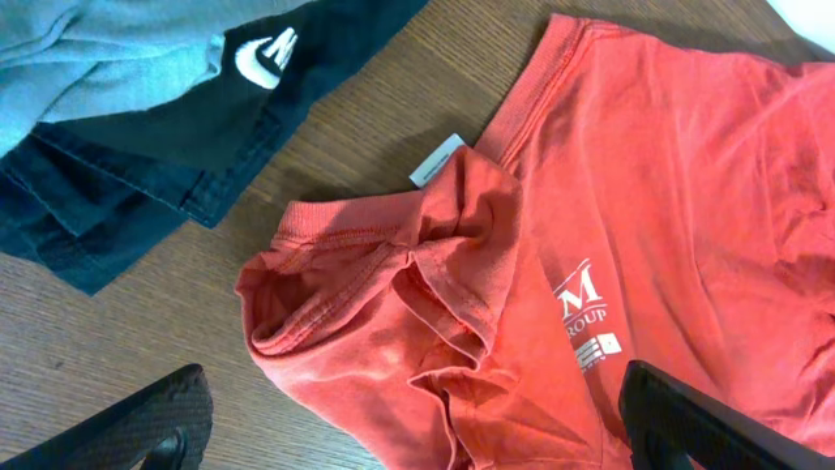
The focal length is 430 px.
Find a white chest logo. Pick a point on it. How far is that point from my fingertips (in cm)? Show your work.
Where the fingertips would meet: at (413, 385), depth ≈ 9.5 cm
White chest logo: at (277, 52), depth ≈ 14.9 cm
Ahead = object depth − fingertip depth = 14.9 − 9.5 = 5.4 cm
Right of the fingertips ≈ -4.9 cm
Down from the fingertips ≈ -9.8 cm
Total distance = √(ahead² + right² + down²) = √(5.4² + (-4.9)² + (-9.8)²) = 12.2 cm
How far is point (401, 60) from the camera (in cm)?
20.3
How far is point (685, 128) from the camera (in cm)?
24.8
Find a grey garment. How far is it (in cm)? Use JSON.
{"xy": [102, 58], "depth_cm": 11.4}
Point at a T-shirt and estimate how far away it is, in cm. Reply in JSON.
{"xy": [609, 240], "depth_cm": 25.3}
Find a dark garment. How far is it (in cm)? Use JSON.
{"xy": [97, 200], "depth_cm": 15.5}
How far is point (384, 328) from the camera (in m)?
0.211
